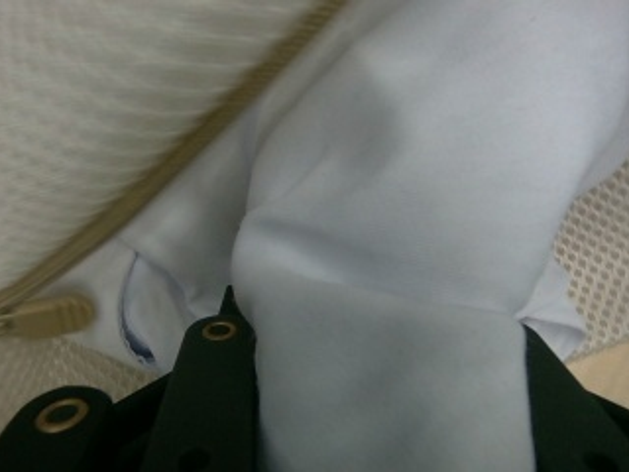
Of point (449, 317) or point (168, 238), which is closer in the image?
point (449, 317)

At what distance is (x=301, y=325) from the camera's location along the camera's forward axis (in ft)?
0.230

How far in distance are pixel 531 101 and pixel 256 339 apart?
0.062 meters

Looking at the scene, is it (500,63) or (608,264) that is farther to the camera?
(608,264)

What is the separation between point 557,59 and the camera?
7.4 centimetres

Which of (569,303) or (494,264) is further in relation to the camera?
(569,303)

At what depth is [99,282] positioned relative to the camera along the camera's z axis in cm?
13.2

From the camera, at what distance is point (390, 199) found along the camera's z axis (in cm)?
7.1

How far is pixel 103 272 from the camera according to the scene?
0.133 metres

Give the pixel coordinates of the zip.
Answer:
(118, 215)

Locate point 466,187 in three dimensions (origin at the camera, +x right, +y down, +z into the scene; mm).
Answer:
(25, -8, 70)

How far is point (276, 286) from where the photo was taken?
0.076 meters

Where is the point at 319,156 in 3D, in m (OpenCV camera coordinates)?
(0.001, -0.015, 0.081)

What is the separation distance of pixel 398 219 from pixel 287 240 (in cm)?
2.0

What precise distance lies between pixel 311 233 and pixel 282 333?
18mm

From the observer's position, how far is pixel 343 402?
0.062 m

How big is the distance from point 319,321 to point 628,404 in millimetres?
138

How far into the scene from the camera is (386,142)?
72 mm
